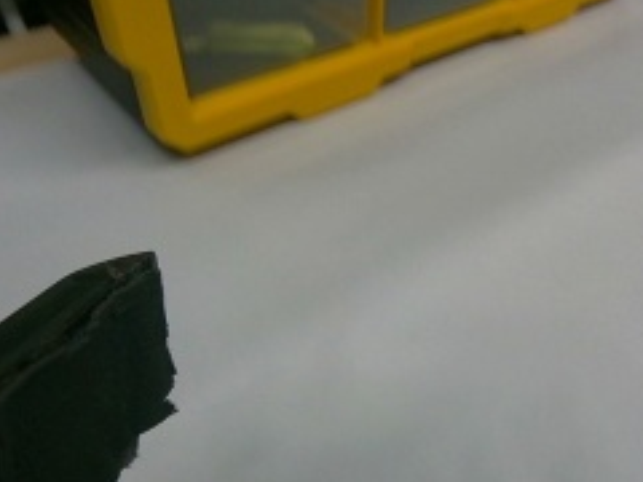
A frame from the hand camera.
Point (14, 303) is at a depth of 23.5cm.
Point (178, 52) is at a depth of 25.8cm.
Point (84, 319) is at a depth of 7.6cm.
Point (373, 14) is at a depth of 32.2cm.
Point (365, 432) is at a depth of 18.9cm.
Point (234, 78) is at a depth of 29.3cm.
